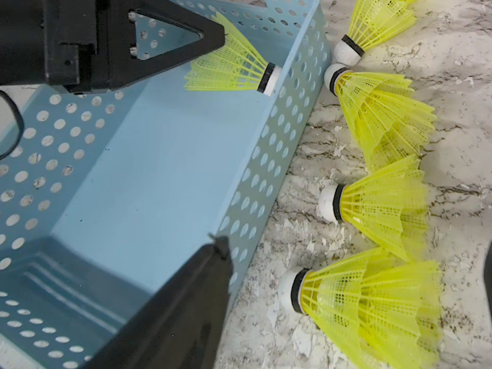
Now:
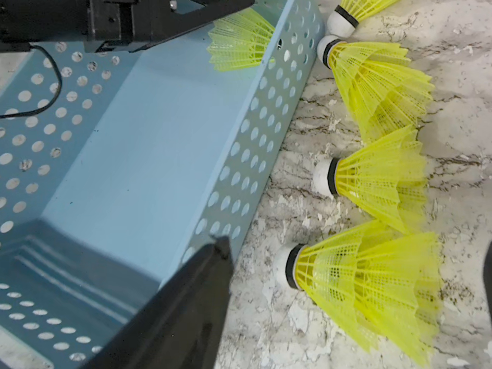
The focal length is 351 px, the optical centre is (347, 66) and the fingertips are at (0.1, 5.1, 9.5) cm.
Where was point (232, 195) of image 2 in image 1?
[241, 219]
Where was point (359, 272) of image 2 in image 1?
[363, 298]
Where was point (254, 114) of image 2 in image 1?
[264, 141]
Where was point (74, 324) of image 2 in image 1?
[81, 343]
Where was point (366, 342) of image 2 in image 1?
[367, 368]
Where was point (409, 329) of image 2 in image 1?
[410, 357]
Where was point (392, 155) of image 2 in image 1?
[396, 184]
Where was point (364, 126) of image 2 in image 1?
[368, 154]
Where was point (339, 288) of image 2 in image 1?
[343, 314]
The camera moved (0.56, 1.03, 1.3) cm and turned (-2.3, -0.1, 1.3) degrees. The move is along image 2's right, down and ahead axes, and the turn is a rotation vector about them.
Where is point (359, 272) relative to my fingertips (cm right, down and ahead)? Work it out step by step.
In image 1: (363, 298)
Lens distortion: small
Without the rotation = (363, 298) rotated by (2.3, 0.1, -1.3) degrees = (368, 278)
Disparity in x = 368 - 359 = 9 px, too small to triangulate
Depth: about 20.4 cm
Right of the camera: about 0.7 cm
Down from the camera: about 11.2 cm
From the fingertips = (right, down, depth) - fingertips = (0.7, 11.2, 20.4) - (0.1, 5.1, 9.5) = (0.6, 6.1, 10.9) cm
Would the fingertips close on that exact spot? no
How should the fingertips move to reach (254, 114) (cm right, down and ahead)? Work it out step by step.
In image 1: (264, 141)
Lens distortion: small, but non-square pixels can throw off triangulation
Depth: about 23.4 cm
Right of the camera: about -6.2 cm
Down from the camera: about 3.0 cm
From the fingertips = (right, down, depth) - fingertips = (-6.2, 3.0, 23.4) - (0.1, 5.1, 9.5) = (-6.3, -2.1, 13.9) cm
Would the fingertips close on that exact spot? no
